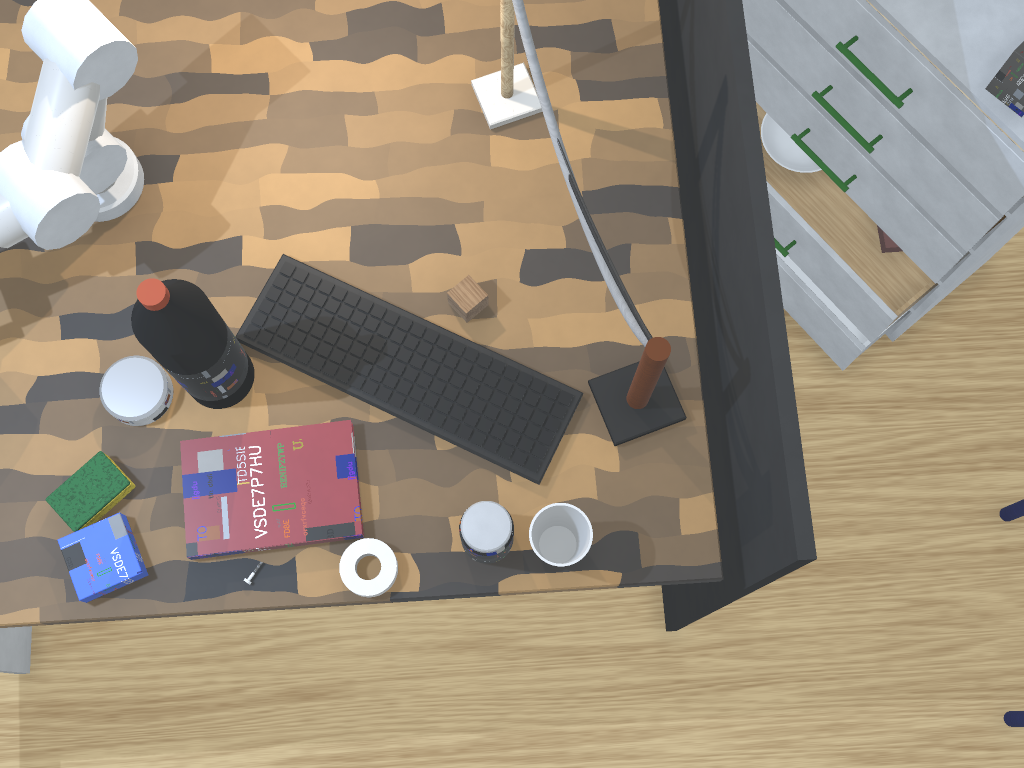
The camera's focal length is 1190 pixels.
Camera-to-jar at [486, 532] range?
A) 2.61 m B) 1.38 m
B) 1.38 m
Hey, which is nearer the camera, the keyboard at [410, 368] or pixel [961, 218]?
A) the keyboard at [410, 368] B) pixel [961, 218]
A) the keyboard at [410, 368]
Which of the can at [136, 390] and pixel [182, 670] is at the greater distance from the camera?
A) the can at [136, 390] B) pixel [182, 670]
B) pixel [182, 670]
Please tell me the depth of pixel [757, 555] as seen from the camera.
A) 1.41 m B) 3.01 m C) 2.06 m D) 4.40 m
A) 1.41 m
In the actual world, the keyboard at [410, 368] is how far from the can at [136, 390]?
A) 0.14 m B) 0.22 m C) 0.34 m
C) 0.34 m
Estimate depth: the box at [102, 557].
A) 1.43 m B) 2.23 m C) 0.92 m
A) 1.43 m
